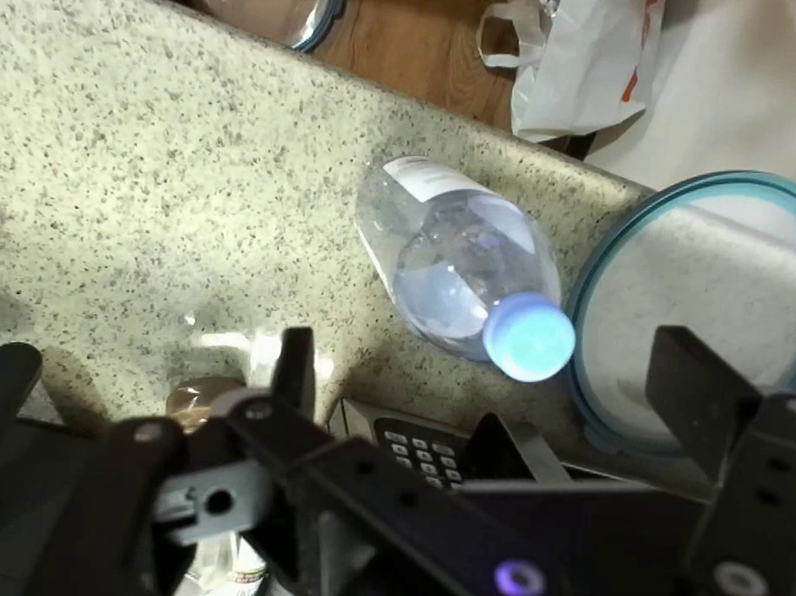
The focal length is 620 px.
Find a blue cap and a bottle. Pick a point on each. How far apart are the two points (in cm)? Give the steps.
Blue cap: at (530, 339), depth ≈ 23.0 cm
Bottle: at (458, 251), depth ≈ 27.4 cm
Difference across the image ≈ 4.1 cm
Depth difference = 27.4 - 23.0 = 4.4 cm
Distance = √(difference across the image² + depth difference²) = √(4.1² + 4.4²) = 6.0 cm
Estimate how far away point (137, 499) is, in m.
0.091
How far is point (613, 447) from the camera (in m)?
0.547
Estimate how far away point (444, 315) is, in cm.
27.5
